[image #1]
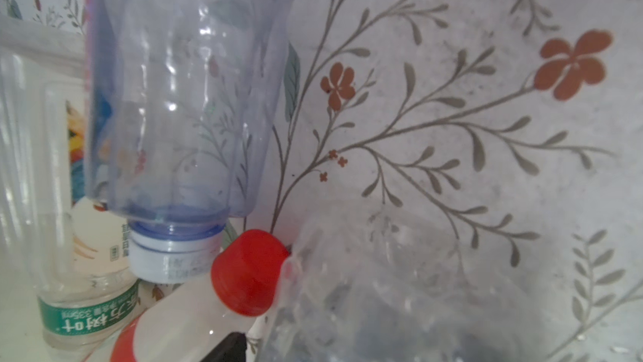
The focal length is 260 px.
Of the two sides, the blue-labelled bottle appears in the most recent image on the left.
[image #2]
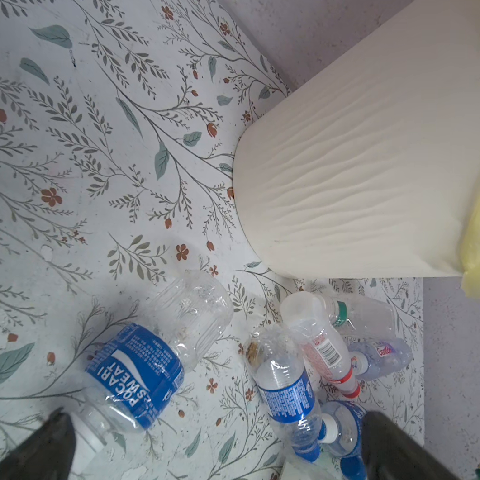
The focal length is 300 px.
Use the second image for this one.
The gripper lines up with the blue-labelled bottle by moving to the left.
